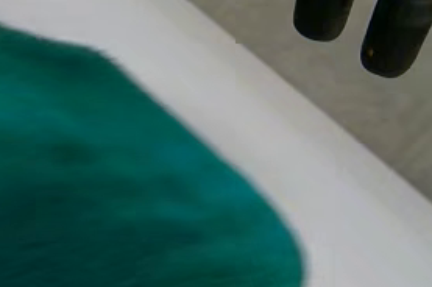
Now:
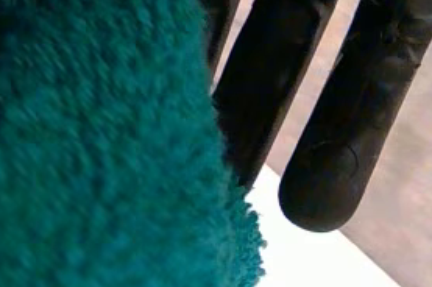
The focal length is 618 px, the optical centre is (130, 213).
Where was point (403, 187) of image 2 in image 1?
out of view
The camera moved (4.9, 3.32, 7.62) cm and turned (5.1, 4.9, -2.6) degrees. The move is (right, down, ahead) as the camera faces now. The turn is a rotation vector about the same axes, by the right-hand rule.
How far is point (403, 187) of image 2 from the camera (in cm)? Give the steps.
Same point in image 1: out of view, so can't triangulate
Depth ≈ 60.0 cm
